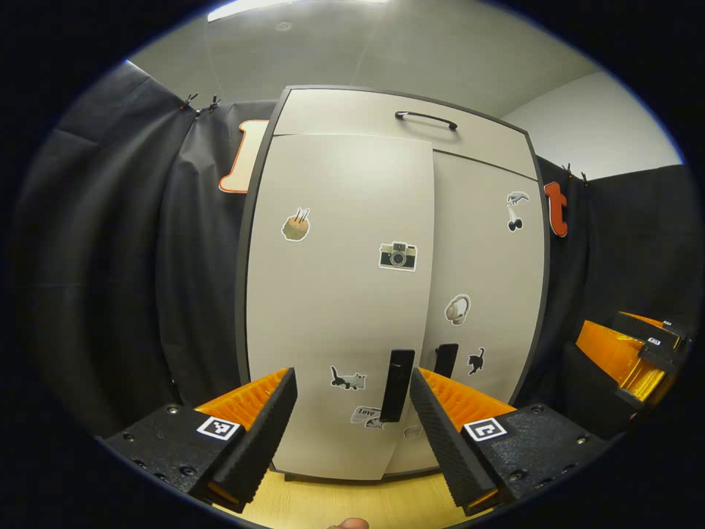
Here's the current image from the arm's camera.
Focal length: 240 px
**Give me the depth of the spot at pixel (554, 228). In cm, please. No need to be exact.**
70 cm

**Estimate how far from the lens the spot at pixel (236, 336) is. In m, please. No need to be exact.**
0.29 m

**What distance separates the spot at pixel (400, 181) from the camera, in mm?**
306 mm

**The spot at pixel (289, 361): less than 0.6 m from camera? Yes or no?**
yes

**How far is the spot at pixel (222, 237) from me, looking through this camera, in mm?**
595 mm

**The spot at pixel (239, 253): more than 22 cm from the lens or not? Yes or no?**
yes

